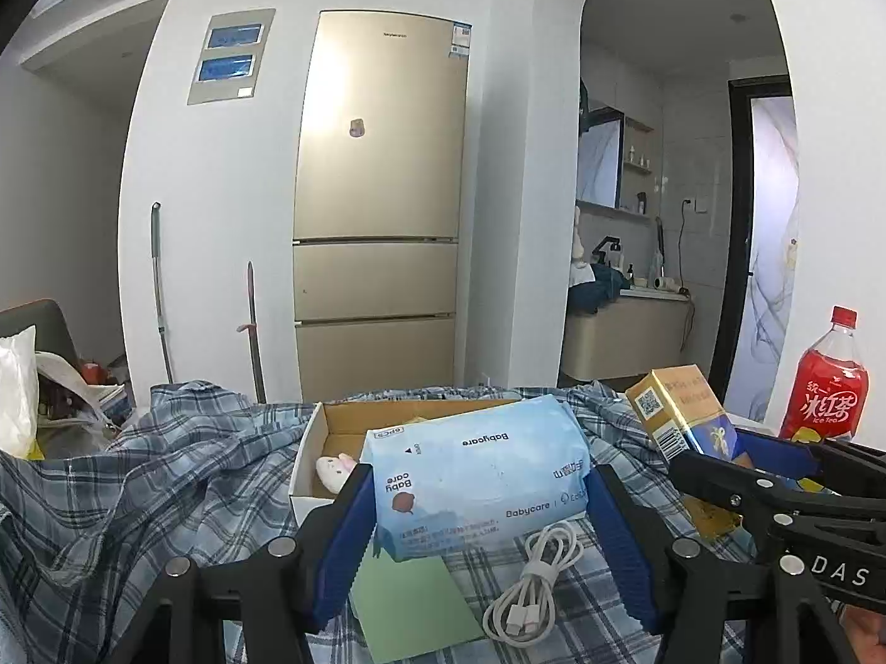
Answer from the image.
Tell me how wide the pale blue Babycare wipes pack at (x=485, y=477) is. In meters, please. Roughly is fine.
Maybe 0.04 meters.
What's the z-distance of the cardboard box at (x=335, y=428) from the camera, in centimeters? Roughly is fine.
Its depth is about 42 centimeters.
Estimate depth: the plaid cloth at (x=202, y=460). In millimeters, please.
Estimated at 292 millimeters.
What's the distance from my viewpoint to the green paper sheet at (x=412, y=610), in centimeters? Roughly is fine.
Around 20 centimeters.
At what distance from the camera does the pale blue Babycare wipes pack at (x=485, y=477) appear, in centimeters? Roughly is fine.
Roughly 11 centimeters.
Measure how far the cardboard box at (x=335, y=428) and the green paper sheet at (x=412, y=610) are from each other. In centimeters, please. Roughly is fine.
Close to 26 centimeters.
